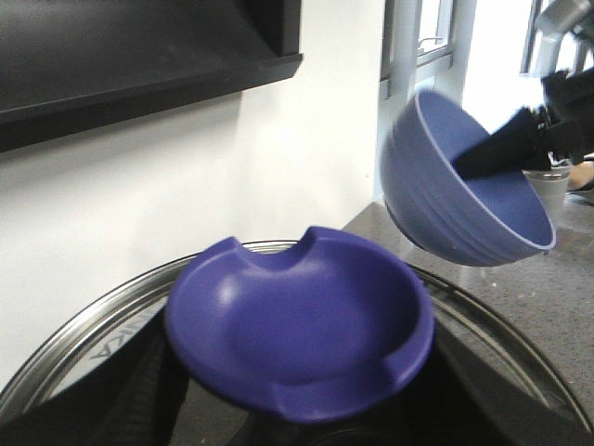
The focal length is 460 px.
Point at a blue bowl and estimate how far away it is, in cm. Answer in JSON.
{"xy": [310, 332], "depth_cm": 11.2}
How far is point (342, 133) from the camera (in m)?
0.730
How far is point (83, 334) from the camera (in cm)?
15.8
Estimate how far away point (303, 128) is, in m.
0.624
